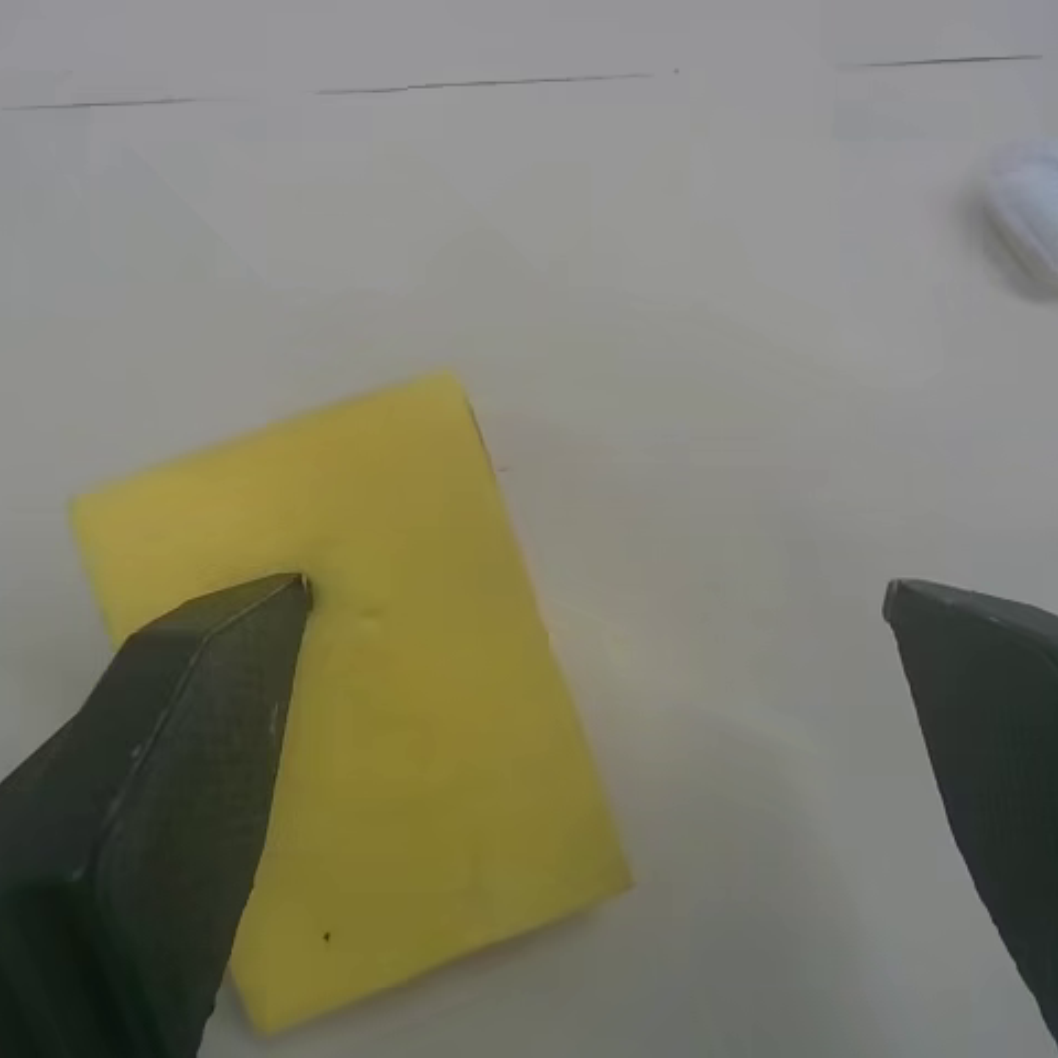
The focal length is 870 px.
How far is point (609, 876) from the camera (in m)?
0.100
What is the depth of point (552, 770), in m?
0.103
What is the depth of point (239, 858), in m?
0.074
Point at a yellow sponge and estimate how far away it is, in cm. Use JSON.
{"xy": [373, 730], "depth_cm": 10.1}
